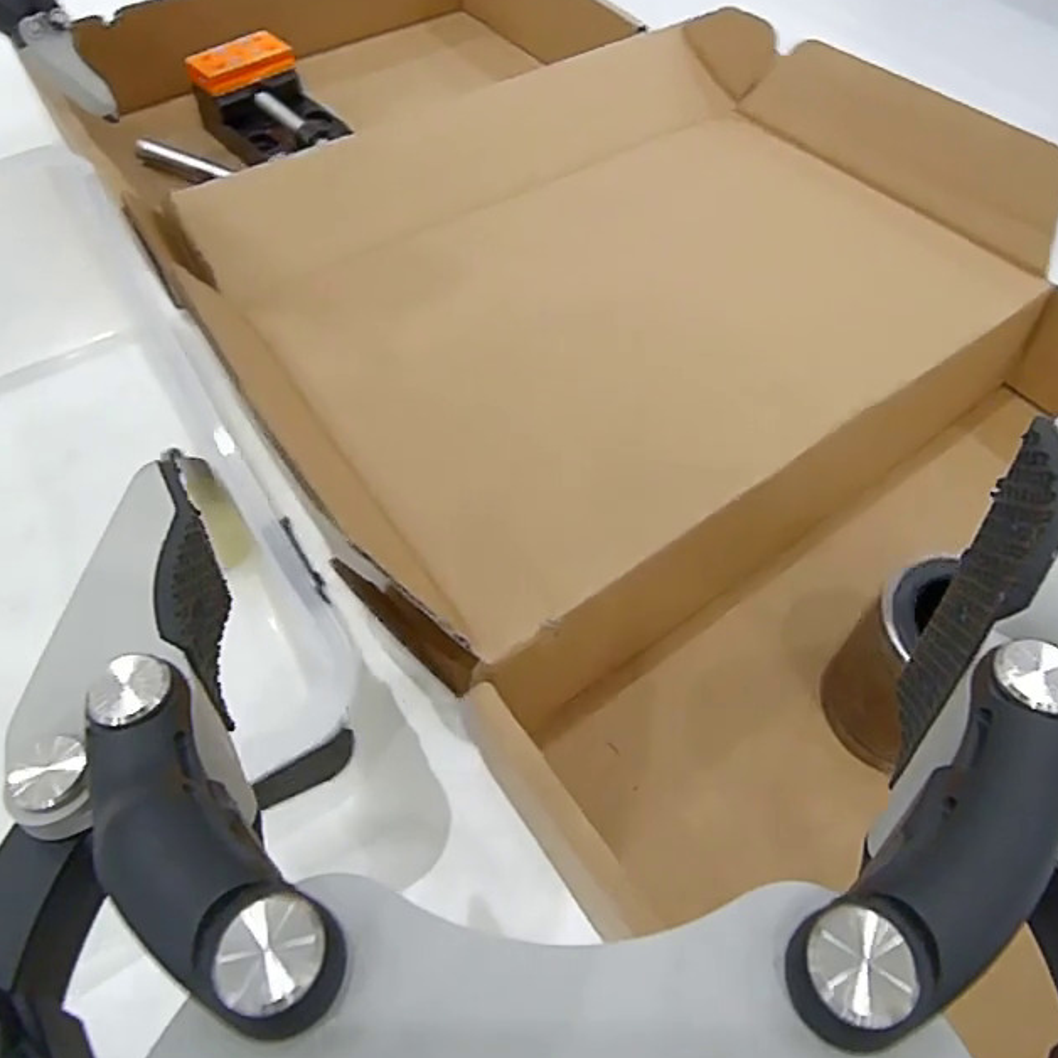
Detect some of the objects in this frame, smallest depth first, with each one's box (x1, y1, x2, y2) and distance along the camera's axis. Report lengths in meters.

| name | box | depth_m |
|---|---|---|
| silver metal ring | [881, 554, 959, 665] | 0.257 |
| metal cylindrical bushing | [820, 556, 957, 772] | 0.277 |

